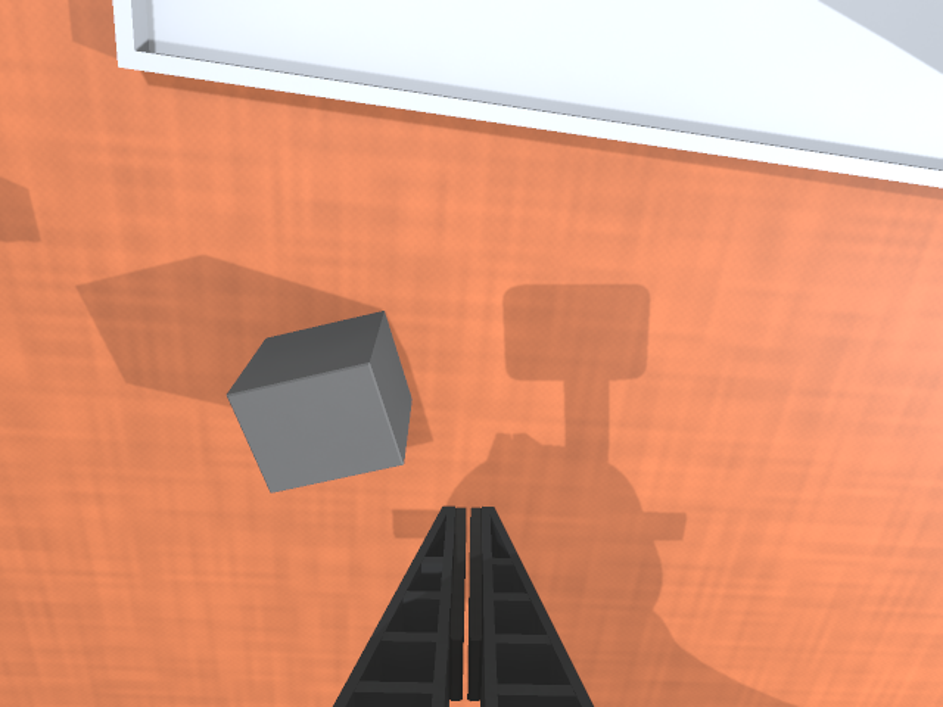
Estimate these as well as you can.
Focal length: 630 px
Operator: Distance between end-effector fingertips and the block @ (324, 402)?
[A] 10 centimeters
[B] 6 centimeters
Robot: B
Operator: How far would my fingertips travel in a straight line to get to pixel (74, 273)?
[A] 9 centimeters
[B] 15 centimeters
Robot: B
Operator: How far must I translate sideways so my jaws align with pixel (715, 662)?
[A] right by 11 centimeters
[B] left by 11 centimeters
Robot: A
Operator: Is pixel (557, 190) within 3 centimeters of the gripper's line of approach?
[A] No
[B] Yes
Robot: A
Operator: How far forward of the tool tip is pixel (557, 190), along the tool axis?
[A] 6 centimeters
[B] 9 centimeters
[C] 4 centimeters
[D] 2 centimeters
Robot: B
Operator: In the approach direction, what's the distance between the fingertips and pixel (715, 662)?
[A] 1 centimeter
[B] 10 centimeters
[C] 5 centimeters
[D] 2 centimeters
Robot: B
